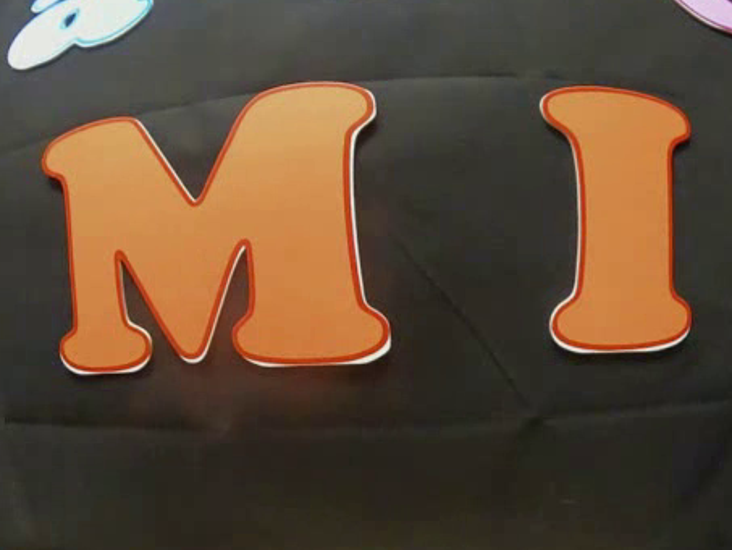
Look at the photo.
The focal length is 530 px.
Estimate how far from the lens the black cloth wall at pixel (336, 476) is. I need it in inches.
19.3

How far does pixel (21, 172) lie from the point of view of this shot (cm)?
49.8

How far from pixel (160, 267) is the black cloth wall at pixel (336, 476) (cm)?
29.5

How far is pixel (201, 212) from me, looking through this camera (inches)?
18.3

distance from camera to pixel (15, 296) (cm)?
49.7

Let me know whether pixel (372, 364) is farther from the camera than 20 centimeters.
yes

